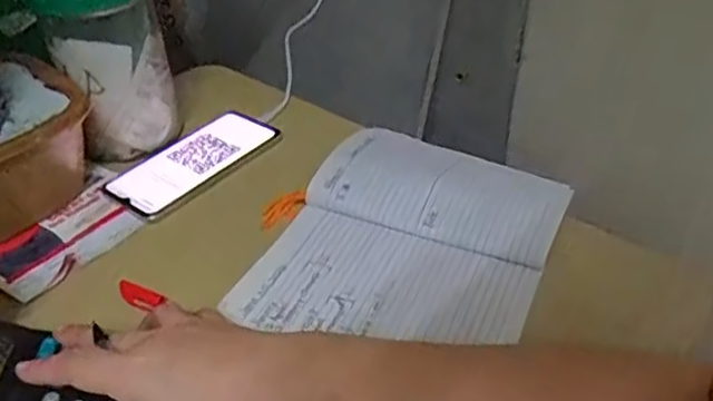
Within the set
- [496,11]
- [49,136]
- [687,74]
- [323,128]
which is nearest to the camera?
[687,74]

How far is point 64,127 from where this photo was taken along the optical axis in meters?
0.519

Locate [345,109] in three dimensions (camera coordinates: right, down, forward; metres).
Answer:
(-0.023, -0.199, 1.461)

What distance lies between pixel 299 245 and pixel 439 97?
76.4cm

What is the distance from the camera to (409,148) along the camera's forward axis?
0.596 meters

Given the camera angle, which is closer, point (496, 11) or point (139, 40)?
point (139, 40)

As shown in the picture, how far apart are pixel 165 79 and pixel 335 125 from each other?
172 mm

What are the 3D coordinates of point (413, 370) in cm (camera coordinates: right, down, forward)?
(3.1, 9.1, 35.6)

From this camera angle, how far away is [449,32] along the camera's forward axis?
1040mm

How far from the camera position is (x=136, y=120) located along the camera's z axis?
0.592 m

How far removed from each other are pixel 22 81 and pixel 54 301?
0.196 m

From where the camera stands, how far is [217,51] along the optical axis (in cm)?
139.5

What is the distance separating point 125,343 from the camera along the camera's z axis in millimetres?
378

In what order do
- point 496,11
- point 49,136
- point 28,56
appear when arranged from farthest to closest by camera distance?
point 496,11 > point 28,56 > point 49,136

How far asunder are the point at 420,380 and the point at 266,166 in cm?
28.9

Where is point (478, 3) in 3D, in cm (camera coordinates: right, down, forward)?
(17.1, -27.5, 93.4)

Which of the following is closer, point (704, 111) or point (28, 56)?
point (704, 111)

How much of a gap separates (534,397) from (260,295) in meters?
0.204

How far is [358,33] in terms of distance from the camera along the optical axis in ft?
4.133

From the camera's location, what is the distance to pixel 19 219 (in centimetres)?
54.2

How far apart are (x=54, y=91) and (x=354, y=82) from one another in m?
0.872

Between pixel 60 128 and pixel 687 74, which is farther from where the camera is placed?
pixel 60 128

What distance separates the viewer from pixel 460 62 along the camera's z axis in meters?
1.094
